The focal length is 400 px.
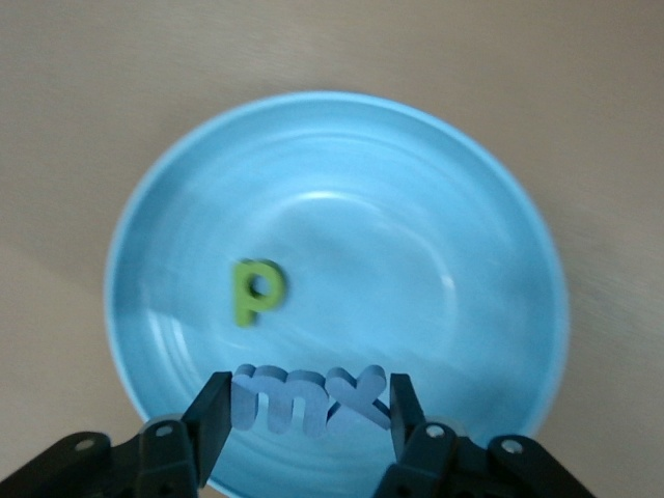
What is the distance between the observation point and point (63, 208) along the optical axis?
7.97 inches

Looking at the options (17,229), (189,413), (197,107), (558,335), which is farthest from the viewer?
(17,229)

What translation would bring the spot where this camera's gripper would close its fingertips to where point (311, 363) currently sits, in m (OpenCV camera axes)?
(-0.001, -0.008, 0.032)

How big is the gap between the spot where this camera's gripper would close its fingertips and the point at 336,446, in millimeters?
55

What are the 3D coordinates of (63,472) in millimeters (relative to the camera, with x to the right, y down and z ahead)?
(-64, 51, 94)

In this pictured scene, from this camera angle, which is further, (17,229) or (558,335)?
(17,229)

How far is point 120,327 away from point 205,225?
62 millimetres

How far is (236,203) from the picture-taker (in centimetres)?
18.1

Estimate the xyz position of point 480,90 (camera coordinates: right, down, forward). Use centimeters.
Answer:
(6.3, -7.0, 17.2)

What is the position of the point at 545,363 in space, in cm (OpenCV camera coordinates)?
(8.9, 4.7, 16.9)

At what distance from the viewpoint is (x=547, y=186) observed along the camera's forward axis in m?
0.177

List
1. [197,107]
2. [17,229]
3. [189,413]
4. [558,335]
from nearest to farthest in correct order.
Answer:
1. [189,413]
2. [558,335]
3. [197,107]
4. [17,229]

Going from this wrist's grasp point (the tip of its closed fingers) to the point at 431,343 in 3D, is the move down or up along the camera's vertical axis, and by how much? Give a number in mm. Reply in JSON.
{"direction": "up", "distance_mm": 20}

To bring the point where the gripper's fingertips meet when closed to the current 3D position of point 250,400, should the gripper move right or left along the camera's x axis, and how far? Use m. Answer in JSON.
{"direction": "left", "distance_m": 0.020}

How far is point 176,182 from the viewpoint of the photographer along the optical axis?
17.2cm

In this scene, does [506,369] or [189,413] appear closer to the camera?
[189,413]

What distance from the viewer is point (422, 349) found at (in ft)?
0.622

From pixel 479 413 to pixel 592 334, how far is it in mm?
66

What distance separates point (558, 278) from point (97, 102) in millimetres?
220

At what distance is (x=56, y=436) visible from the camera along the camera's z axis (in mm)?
233

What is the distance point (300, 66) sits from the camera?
0.177m

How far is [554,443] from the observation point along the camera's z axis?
20.3 cm

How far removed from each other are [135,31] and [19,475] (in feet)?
0.579

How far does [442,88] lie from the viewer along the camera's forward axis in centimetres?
17.3

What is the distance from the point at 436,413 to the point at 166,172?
0.165 m

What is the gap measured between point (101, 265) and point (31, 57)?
4.03 inches

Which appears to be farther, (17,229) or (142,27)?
(17,229)
